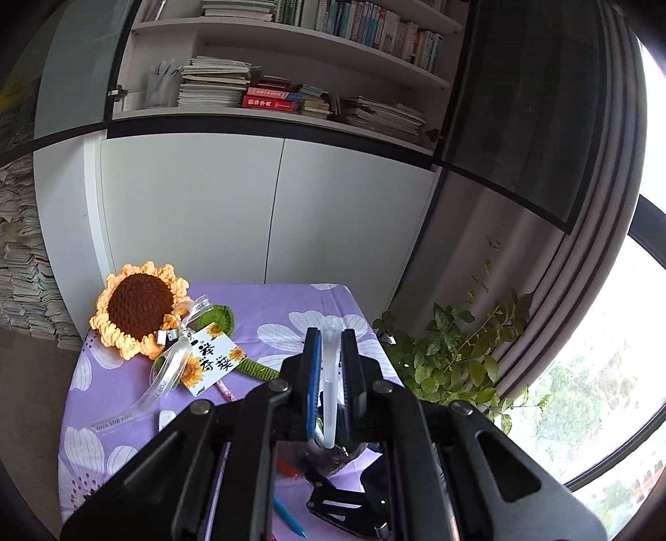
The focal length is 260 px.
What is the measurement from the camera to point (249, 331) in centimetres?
44.3

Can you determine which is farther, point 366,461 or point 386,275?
point 386,275

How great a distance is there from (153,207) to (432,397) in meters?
0.915

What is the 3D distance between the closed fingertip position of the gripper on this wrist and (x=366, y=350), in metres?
0.366

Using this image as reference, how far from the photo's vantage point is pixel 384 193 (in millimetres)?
774

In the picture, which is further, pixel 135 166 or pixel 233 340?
pixel 135 166

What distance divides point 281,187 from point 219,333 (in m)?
0.433

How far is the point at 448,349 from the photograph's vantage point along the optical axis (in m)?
0.563

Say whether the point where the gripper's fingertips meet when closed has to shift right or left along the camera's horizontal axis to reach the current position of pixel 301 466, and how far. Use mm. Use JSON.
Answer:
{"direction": "left", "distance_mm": 40}

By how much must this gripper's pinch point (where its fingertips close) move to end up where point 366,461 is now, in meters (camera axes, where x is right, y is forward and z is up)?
(0.044, 0.153, -0.229)

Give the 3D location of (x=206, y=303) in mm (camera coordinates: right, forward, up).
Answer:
(-219, 397, -53)

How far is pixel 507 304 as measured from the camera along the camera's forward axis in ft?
1.942

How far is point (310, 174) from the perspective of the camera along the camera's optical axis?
0.662 metres

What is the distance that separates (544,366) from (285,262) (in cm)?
85.4

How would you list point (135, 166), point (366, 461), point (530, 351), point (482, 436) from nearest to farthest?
point (482, 436) → point (366, 461) → point (135, 166) → point (530, 351)

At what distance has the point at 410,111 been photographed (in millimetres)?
748

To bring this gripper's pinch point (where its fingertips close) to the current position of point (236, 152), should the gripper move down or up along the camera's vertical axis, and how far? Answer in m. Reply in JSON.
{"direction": "up", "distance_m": 0.337}

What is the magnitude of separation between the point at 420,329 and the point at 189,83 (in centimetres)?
115.4

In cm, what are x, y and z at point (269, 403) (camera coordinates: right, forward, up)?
(-1.9, 6.8, -4.0)

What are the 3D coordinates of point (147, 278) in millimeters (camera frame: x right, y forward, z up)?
(-329, 362, -11)

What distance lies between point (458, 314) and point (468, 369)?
0.589ft

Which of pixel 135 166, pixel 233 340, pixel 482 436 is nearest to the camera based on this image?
pixel 482 436

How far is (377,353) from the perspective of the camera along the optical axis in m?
0.469

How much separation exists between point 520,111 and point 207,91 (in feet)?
2.800

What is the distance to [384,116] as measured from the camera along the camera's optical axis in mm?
739

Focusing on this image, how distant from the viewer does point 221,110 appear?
496 millimetres

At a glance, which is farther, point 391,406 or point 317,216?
point 317,216
